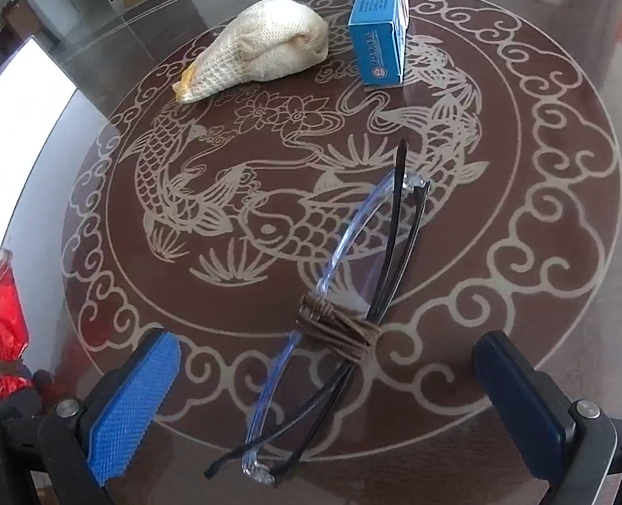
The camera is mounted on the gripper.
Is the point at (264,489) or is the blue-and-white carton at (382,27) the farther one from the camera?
My answer is the blue-and-white carton at (382,27).
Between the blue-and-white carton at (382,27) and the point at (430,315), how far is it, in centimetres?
Best guess: 12.0 cm.
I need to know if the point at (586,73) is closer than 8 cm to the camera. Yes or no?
No
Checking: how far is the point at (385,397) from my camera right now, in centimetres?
10.9 cm.
